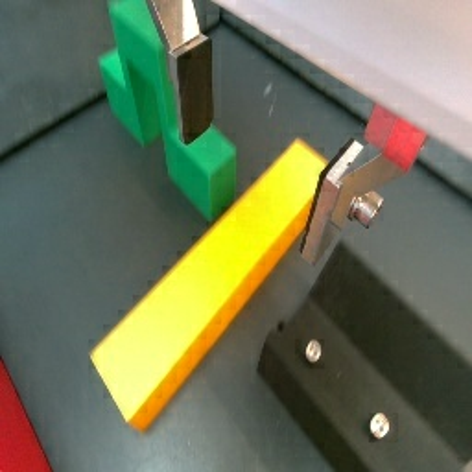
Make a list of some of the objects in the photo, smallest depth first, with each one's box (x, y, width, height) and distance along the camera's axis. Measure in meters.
1. red object: [365, 105, 61, 66], 0.091 m
2. yellow rectangular block: [90, 140, 236, 290], 0.168 m
3. black metal bracket: [258, 247, 214, 225], 0.193 m
4. green block: [100, 0, 136, 221], 0.258 m

